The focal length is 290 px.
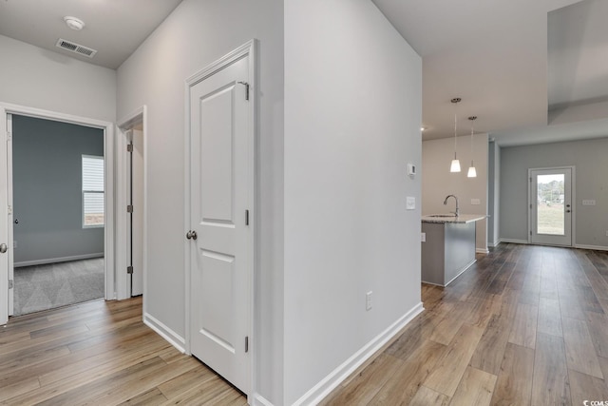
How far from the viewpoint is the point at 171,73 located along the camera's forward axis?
8.03 feet

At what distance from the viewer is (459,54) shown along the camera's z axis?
9.98 feet

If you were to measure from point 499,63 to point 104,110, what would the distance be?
458cm

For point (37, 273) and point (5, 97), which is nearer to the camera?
point (5, 97)

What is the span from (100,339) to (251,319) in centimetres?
174

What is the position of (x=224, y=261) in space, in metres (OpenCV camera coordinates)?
(-0.52, 0.39, 1.88)

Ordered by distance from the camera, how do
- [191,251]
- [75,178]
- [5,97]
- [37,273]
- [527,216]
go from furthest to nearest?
[527,216]
[75,178]
[37,273]
[5,97]
[191,251]

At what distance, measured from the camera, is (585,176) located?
7074mm

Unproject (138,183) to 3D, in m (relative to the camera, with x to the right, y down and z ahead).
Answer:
(-2.01, -0.23, 3.47)

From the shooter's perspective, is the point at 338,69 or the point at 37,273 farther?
the point at 37,273

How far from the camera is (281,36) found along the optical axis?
1.53 meters

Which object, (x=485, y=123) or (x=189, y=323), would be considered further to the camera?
(x=485, y=123)

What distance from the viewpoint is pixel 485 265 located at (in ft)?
17.2

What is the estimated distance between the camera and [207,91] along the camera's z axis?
2018mm

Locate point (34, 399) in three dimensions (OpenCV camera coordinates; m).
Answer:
(-1.65, 1.20, 1.75)

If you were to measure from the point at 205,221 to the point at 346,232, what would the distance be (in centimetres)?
100

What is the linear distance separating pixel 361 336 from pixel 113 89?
3803mm

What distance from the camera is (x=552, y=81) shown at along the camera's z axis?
4.14 m

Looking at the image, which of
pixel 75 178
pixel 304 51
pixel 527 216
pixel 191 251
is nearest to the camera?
pixel 304 51

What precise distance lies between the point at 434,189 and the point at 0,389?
7429 millimetres

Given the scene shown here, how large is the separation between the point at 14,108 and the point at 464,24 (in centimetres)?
428

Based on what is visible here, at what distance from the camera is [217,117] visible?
193cm

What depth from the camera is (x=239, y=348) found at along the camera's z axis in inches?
69.7
